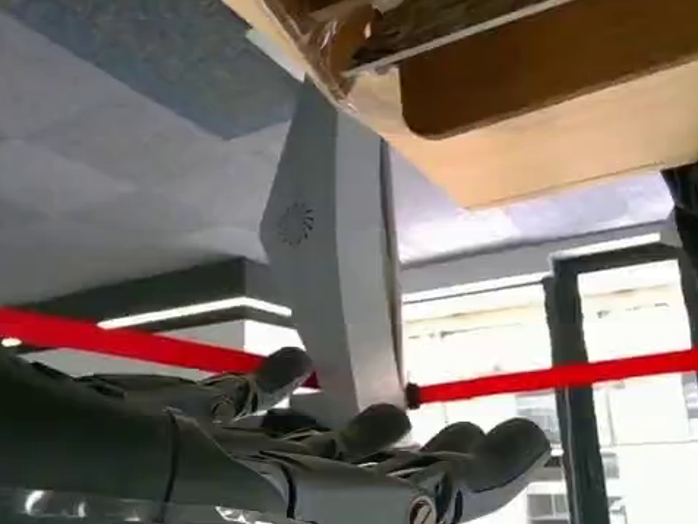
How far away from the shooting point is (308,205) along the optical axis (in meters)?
1.345

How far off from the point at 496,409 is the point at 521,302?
24.55 inches

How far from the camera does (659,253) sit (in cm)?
317.7

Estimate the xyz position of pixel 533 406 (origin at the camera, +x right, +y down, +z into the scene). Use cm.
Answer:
(101.0, 78.8, 339.5)

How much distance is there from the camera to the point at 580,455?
3080mm

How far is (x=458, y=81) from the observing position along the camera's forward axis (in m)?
0.161

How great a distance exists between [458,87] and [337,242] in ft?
3.694

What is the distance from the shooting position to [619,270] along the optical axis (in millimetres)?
3268

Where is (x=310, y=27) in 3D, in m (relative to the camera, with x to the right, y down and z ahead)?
(-0.009, -0.056, 0.153)

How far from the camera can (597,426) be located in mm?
3105

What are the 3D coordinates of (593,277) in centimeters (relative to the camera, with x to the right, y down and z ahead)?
(132.0, 8.3, 335.2)

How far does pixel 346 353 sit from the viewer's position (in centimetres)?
122.7

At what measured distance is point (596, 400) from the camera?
3.146 m

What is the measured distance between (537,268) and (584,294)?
0.314m

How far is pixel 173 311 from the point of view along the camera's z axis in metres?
3.600
